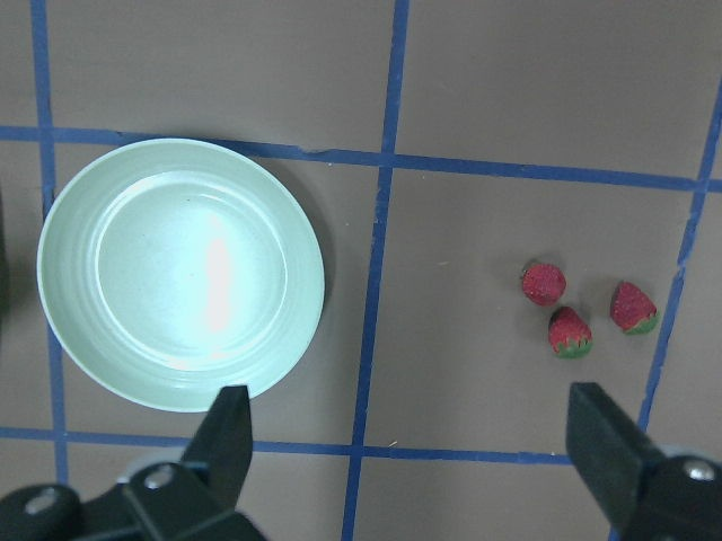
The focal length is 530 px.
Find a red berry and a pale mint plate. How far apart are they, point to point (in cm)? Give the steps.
Red berry: at (543, 281), depth ≈ 38.6 cm
Pale mint plate: at (182, 267), depth ≈ 39.1 cm
Gap across the image ≈ 26.6 cm
Depth gap = 39.1 - 38.6 = 0.5 cm
Total distance = √(gap across the image² + depth gap²) = √(26.6² + 0.5²) = 26.6 cm
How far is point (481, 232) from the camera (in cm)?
40.0
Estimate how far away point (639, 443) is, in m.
0.111
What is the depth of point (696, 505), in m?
0.090
